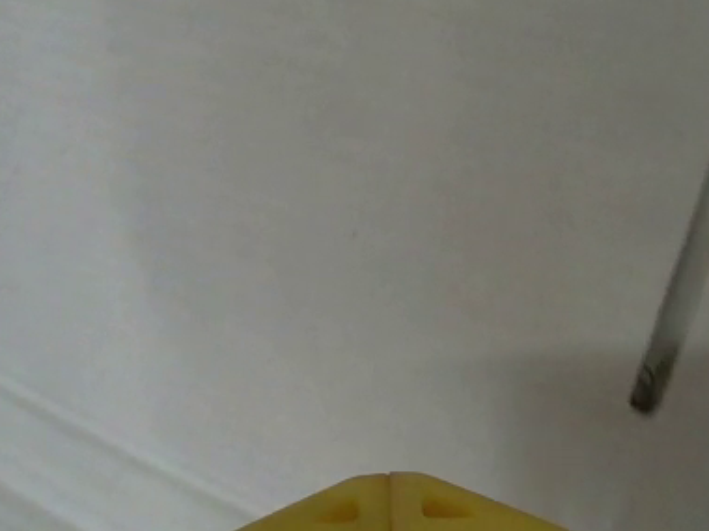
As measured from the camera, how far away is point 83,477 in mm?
160

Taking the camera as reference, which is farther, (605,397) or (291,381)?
(291,381)

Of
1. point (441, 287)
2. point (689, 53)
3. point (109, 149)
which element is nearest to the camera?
point (689, 53)

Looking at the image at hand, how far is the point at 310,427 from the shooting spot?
133 millimetres

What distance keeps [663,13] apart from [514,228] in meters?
0.037

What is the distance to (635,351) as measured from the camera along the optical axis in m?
0.106

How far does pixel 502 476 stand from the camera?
118mm

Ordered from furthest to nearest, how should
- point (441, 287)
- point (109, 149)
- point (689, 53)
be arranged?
point (109, 149) > point (441, 287) > point (689, 53)

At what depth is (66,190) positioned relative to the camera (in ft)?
0.489

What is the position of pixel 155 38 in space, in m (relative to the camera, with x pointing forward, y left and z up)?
(0.134, 0.037, 0.042)

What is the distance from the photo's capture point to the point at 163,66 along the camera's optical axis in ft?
0.439

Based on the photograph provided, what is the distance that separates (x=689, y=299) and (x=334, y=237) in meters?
0.056

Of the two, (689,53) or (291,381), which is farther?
(291,381)

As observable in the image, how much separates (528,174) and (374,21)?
0.114ft

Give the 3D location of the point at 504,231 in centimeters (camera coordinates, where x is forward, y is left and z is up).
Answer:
(11.1, -2.3, 0.5)

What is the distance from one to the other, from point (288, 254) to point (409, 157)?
0.029m

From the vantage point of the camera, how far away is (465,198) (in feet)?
0.371

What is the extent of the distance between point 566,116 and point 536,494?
0.059 meters

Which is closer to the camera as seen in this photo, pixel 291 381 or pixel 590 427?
pixel 590 427

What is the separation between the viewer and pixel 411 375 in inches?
4.80

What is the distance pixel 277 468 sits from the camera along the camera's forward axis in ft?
0.450

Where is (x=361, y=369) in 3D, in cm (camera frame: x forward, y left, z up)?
(12.6, -0.1, -1.8)
